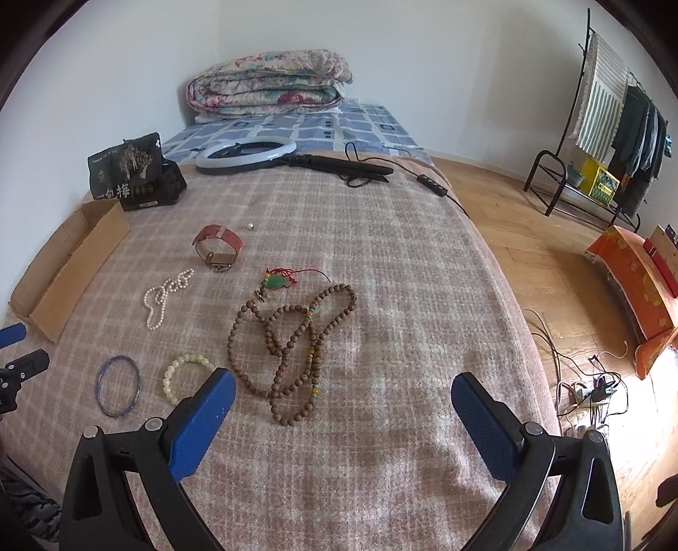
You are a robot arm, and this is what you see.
Input: How far is the folded quilt at (271, 83) located from the green pendant at (278, 281)?
Options: 107.7 cm | 219.2 cm
Output: 107.7 cm
Input: Is the green pendant at (278, 281) set back farther from the camera than the folded quilt at (271, 83)?
Options: Yes | No
Output: No
Input: Does the point at (173, 326) fall at a range of less than 50 cm from the camera?
Options: Yes | No
Output: Yes
Input: At what distance from the camera does the point at (348, 227) appear?
Options: 36.1 cm | 61.9 cm | 21.1 cm
Output: 36.1 cm
Input: Give the depth of the point at (280, 364) relative to the camera.
Options: 22.8 cm | 48.9 cm
Output: 22.8 cm
Input: Estimate how far from the lens the point at (303, 430) is.
Options: 19.1 cm | 9.8 cm
Output: 19.1 cm
Input: Can you measure the point at (367, 198) to the point at (173, 326)?
Options: 35.0 cm | 18.1 cm | 9.4 cm | 67.3 cm
Output: 35.0 cm
